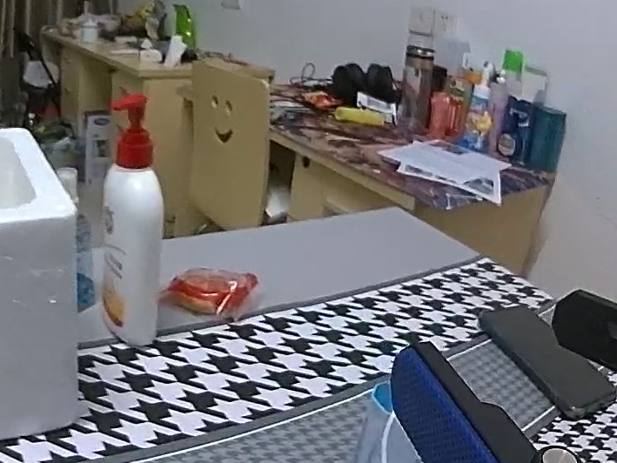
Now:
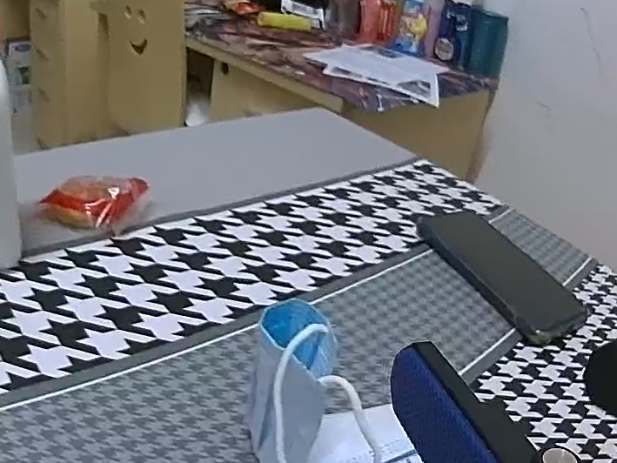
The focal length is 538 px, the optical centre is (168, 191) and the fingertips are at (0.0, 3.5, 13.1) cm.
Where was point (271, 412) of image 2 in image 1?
[374, 462]
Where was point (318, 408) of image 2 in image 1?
[408, 462]
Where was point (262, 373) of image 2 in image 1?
[369, 432]
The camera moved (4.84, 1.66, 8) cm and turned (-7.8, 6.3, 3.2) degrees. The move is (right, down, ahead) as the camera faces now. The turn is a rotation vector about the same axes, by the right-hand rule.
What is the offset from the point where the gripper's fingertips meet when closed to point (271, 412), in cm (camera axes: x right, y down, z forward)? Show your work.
Match in image 1: (374, 462)
Lens distortion: too large to triangulate
Depth by eye ≈ 20.3 cm
Right of the camera ≈ 4.2 cm
Down from the camera ≈ 9.0 cm
Offset = (right, down, depth) - fingertips = (4.2, 9.0, 20.3) - (0.0, 3.5, 13.1) = (4.2, 5.5, 7.2) cm
Between the fingers? no
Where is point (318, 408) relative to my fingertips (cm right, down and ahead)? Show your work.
Match in image 1: (408, 462)
Lens distortion: too large to triangulate
Depth by eye ≈ 18.1 cm
Right of the camera ≈ 5.5 cm
Down from the camera ≈ 8.0 cm
Offset = (right, down, depth) - fingertips = (5.5, 8.0, 18.1) - (0.0, 3.5, 13.1) = (5.5, 4.5, 5.0) cm
Between the fingers? no
